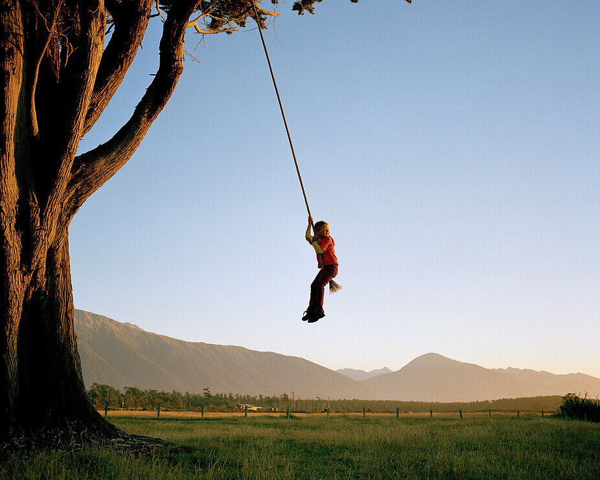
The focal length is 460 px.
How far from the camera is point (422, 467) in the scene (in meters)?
7.11

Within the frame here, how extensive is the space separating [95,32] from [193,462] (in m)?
5.53

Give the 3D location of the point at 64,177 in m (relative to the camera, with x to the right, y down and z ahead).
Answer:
(-2.99, -0.79, 5.75)

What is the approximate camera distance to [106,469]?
180 inches

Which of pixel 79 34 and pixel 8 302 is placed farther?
pixel 79 34

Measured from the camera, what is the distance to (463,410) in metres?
46.4

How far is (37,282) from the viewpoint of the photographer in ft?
19.5

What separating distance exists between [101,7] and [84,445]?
5.50 meters

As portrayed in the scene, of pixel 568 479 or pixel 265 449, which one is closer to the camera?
pixel 568 479

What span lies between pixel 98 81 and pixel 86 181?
142cm

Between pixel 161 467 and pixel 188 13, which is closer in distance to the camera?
pixel 161 467

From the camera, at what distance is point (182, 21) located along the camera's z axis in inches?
256

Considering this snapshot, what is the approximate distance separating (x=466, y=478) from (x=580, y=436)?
29.4 feet

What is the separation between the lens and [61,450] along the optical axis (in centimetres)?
513

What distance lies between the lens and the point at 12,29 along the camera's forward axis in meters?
5.61

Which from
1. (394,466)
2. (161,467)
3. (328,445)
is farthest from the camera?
(328,445)

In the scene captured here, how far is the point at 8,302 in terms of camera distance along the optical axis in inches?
218

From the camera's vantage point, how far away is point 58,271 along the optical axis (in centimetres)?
645

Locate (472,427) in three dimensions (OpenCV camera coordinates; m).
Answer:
(5.95, 6.50, 16.16)

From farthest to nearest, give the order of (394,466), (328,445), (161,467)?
1. (328,445)
2. (394,466)
3. (161,467)

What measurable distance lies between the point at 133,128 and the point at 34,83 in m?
1.31

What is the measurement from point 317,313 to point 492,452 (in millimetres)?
4854

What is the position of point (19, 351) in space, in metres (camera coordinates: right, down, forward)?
(-3.69, 1.47, 5.97)
